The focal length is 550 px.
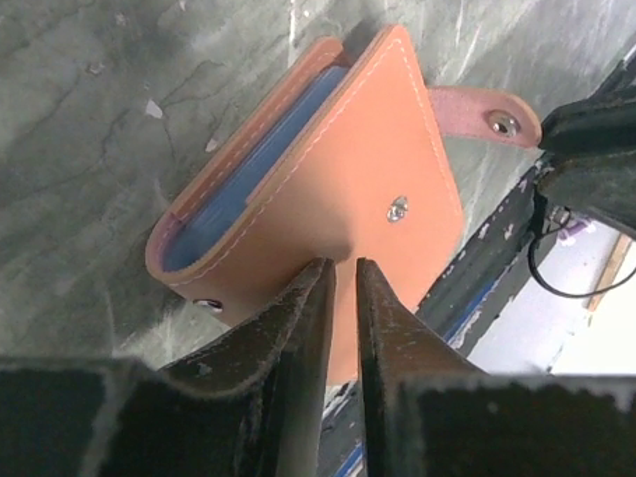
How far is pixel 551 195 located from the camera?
13.9 centimetres

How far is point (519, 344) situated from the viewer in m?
0.492

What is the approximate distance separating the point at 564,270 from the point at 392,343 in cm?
47.0

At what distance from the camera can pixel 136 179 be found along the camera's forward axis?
0.375ft

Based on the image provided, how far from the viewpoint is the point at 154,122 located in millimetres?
111

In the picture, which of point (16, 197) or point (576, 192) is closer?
point (16, 197)

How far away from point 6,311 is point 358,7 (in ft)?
0.342

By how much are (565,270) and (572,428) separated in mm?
520

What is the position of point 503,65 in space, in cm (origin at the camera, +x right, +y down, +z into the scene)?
(7.6, -7.1, 21.4)

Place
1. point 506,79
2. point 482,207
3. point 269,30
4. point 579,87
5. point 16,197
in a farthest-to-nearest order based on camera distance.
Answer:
1. point 579,87
2. point 482,207
3. point 506,79
4. point 269,30
5. point 16,197

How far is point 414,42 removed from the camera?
0.162m

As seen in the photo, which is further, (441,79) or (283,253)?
(441,79)

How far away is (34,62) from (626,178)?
12.7 cm

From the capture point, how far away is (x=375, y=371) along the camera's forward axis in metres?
0.077

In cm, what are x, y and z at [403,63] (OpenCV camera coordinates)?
(2.1, -4.3, 13.0)

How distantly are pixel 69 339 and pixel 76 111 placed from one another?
1.98 inches

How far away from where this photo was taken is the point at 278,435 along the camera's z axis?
77mm

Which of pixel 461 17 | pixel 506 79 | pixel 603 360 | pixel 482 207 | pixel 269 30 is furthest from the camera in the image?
pixel 603 360

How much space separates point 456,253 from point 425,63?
12.2 cm

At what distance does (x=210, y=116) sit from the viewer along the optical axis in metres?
0.120

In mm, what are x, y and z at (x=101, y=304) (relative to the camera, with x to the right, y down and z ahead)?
(-46, 14, 123)

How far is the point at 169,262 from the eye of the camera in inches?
4.74

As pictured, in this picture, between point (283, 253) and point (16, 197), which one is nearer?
point (16, 197)
